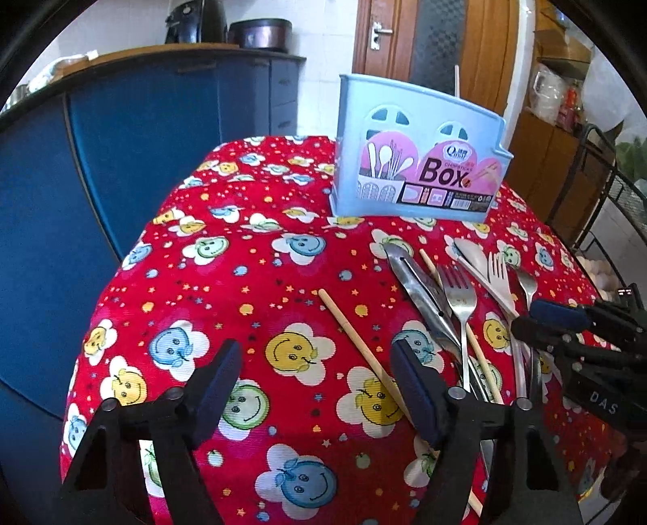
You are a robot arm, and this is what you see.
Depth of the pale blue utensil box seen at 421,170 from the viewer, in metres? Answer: 0.195
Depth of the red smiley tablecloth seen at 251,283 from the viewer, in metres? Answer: 0.167
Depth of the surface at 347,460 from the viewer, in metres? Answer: 0.097
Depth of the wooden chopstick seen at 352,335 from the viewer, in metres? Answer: 0.142
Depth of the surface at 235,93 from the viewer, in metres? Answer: 0.625
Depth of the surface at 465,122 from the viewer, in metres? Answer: 0.159
